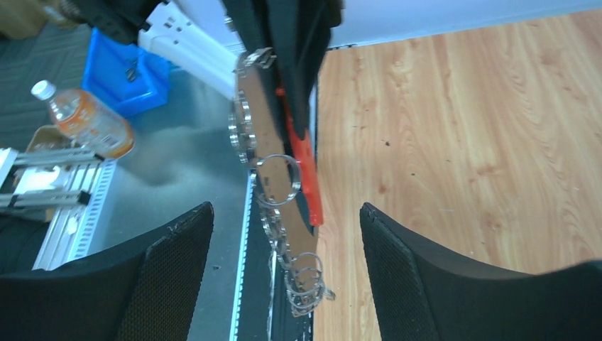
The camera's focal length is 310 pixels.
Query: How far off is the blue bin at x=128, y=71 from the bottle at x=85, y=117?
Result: Measured in 3D, the distance from the bottle to the blue bin is 280 millimetres.
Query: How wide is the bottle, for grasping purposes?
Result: To grasp the bottle, the gripper must open about 98 millimetres.
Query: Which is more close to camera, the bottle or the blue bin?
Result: Between the bottle and the blue bin, the lens is nearest to the bottle.
